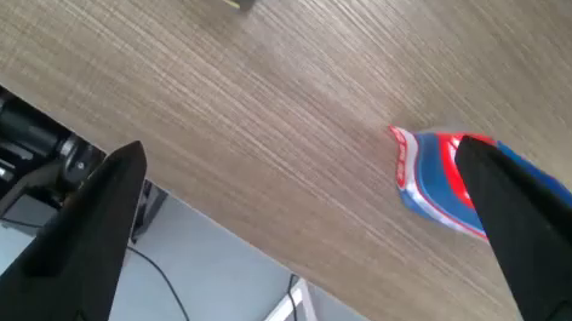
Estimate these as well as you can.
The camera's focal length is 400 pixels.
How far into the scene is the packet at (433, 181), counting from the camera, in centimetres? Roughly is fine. About 22 cm.
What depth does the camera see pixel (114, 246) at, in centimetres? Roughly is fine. The depth is 9 cm.
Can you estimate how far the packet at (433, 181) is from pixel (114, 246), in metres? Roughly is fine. The distance is about 0.18 m.
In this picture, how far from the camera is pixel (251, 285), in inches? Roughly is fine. Estimated at 46 in.
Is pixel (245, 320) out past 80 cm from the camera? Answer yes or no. Yes
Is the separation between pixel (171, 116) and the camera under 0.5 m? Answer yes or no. Yes
